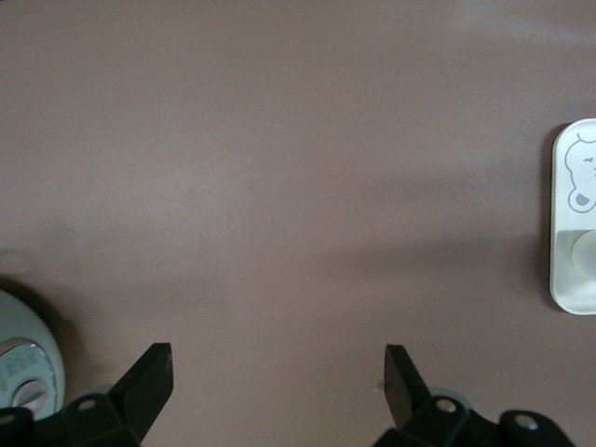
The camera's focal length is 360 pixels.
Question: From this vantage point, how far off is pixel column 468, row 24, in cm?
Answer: About 40 cm.

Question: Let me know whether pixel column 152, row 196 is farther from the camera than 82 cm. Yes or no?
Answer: No.

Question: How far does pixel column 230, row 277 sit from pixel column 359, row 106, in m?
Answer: About 0.25 m.

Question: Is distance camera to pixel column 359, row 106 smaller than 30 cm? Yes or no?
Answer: No.

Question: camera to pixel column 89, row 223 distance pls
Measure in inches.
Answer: About 17 in.

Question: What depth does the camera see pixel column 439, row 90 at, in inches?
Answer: About 16 in.

